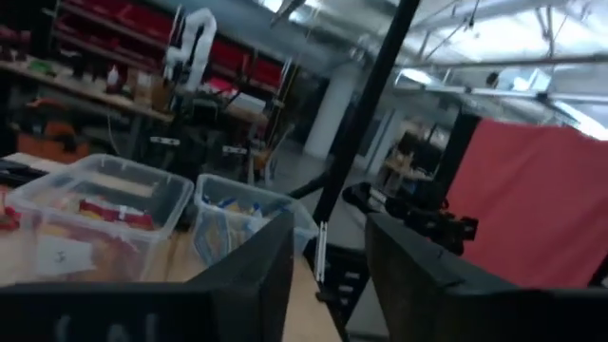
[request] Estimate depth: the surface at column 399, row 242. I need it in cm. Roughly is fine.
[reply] 8 cm
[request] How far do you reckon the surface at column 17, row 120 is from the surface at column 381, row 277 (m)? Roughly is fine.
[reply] 2.78 m
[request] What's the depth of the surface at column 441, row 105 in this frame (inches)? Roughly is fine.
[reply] 200 in
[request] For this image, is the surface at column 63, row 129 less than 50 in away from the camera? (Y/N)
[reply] N
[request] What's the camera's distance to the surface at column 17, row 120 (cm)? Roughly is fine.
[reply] 204 cm
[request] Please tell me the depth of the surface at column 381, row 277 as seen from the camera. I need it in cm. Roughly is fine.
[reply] 9 cm
